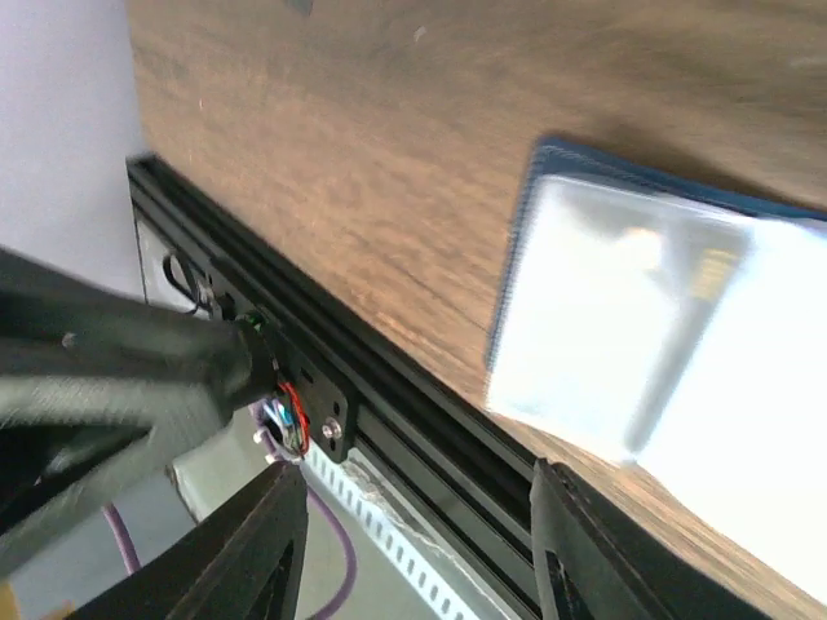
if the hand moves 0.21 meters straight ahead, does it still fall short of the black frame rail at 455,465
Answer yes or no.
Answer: No
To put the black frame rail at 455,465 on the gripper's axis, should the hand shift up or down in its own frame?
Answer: The gripper should go down.
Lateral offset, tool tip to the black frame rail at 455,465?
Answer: Maybe 0.021 meters to the right.
